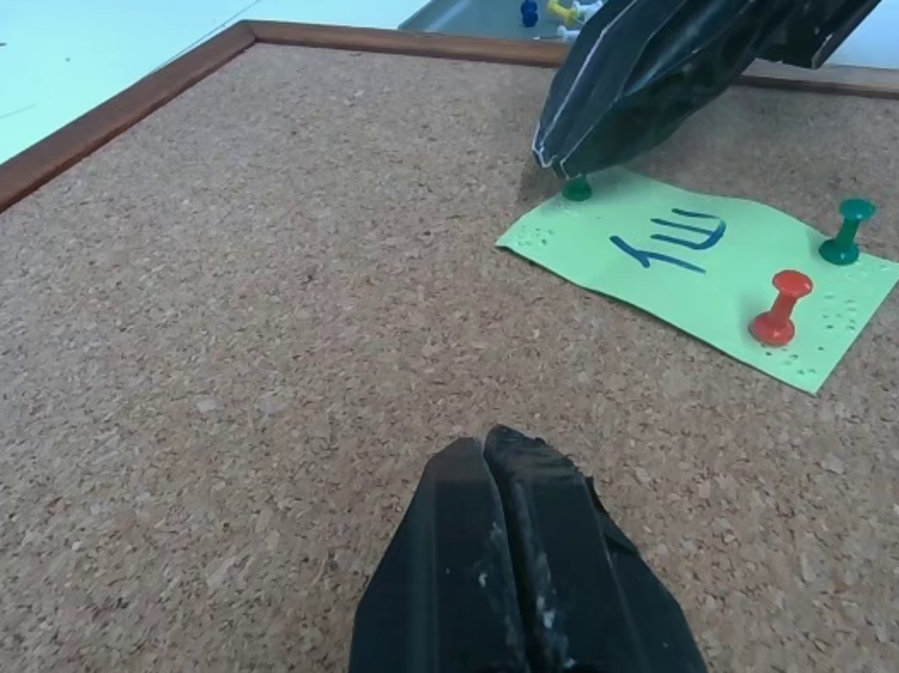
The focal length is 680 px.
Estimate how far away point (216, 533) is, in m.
0.106
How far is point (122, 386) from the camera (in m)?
0.130
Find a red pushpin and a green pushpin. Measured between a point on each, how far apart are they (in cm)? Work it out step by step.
Red pushpin: pixel (778, 304), depth ≈ 12.7 cm
Green pushpin: pixel (848, 233), depth ≈ 14.3 cm
Gap in the image plane ≈ 3.0 cm
Depth gap = 14.3 - 12.7 = 1.6 cm
Distance = sqrt(gap in the image plane^2 + depth gap^2) = sqrt(3.0^2 + 1.6^2) = 3.4 cm
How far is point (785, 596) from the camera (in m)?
0.094
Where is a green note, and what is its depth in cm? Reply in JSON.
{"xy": [705, 274], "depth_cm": 14.4}
